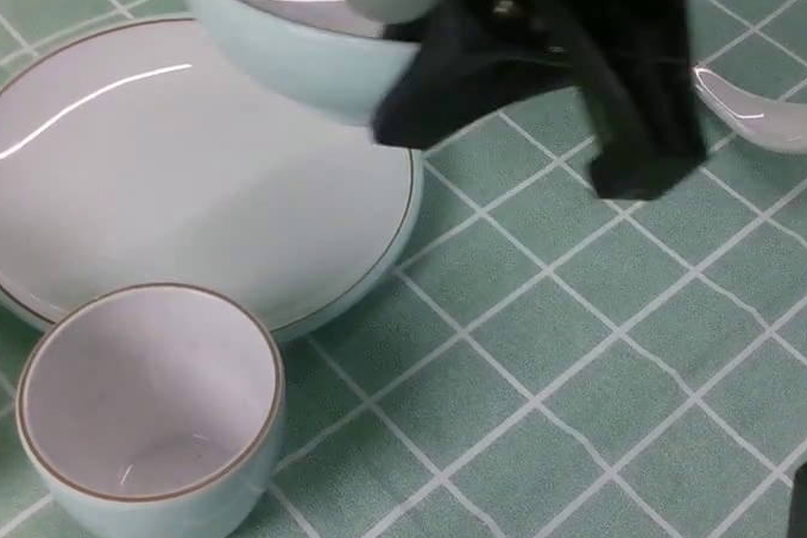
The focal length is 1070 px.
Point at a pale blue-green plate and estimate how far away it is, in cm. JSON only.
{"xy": [150, 172], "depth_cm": 44.3}
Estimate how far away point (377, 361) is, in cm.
40.5
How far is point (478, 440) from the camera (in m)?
0.390
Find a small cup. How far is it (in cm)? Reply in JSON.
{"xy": [150, 411], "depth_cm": 36.4}
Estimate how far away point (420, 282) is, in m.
0.430
